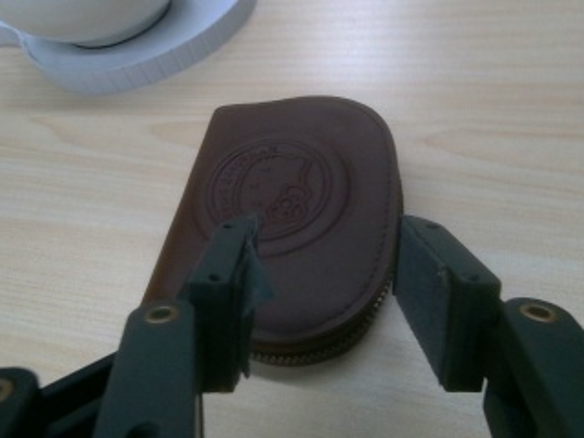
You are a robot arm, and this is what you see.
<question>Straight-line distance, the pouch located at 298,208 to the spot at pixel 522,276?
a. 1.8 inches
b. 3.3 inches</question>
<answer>b. 3.3 inches</answer>
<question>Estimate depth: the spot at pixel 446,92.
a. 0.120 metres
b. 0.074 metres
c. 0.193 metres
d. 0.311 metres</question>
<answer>c. 0.193 metres</answer>
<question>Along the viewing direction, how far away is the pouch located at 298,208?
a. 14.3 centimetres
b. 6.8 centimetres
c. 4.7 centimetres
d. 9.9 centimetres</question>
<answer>a. 14.3 centimetres</answer>
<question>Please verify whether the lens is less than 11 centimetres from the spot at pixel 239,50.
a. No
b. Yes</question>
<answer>a. No</answer>
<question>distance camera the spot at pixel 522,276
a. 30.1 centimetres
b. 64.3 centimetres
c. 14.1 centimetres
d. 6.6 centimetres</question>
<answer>c. 14.1 centimetres</answer>
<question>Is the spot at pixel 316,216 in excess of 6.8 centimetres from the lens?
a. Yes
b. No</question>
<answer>a. Yes</answer>
